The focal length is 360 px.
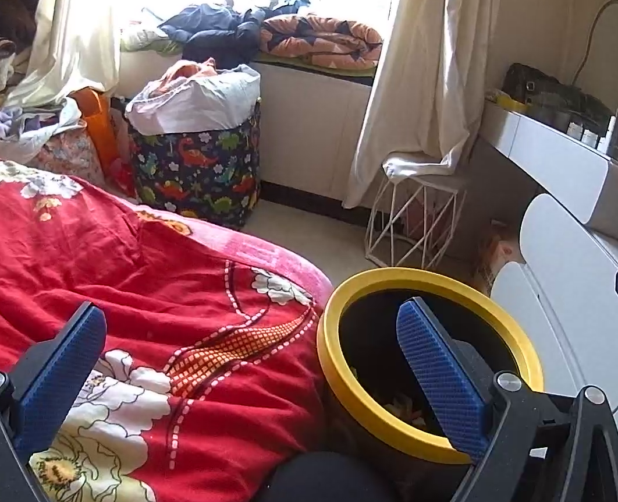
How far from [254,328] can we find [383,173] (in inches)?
47.48

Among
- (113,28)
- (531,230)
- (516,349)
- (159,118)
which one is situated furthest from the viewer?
(113,28)

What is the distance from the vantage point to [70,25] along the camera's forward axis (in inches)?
45.20

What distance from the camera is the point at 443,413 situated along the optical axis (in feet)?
0.28

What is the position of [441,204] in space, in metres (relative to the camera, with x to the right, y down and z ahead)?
(0.525, -0.167, 1.331)

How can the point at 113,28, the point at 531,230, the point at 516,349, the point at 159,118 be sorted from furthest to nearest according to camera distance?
the point at 113,28 → the point at 159,118 → the point at 531,230 → the point at 516,349

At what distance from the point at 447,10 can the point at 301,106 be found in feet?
2.47

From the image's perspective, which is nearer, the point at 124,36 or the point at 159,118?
the point at 159,118

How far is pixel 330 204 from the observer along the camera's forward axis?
167.6cm

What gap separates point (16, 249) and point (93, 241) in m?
0.10

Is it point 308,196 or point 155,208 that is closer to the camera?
point 155,208

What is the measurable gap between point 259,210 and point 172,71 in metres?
0.73

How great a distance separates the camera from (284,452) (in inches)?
10.56

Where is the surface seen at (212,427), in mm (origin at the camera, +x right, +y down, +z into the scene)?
(-67, 136, 241)

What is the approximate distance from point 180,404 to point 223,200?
3.730ft

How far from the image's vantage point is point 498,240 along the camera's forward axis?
3.929 ft

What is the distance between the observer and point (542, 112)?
1.08 metres

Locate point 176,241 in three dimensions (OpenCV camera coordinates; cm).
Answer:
(-15.3, -0.9, 39.8)

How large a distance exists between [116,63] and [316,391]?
172.3 cm

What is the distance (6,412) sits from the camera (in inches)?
2.06

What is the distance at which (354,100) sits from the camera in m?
1.42

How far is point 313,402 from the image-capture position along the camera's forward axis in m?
0.32

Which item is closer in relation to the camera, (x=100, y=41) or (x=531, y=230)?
(x=531, y=230)
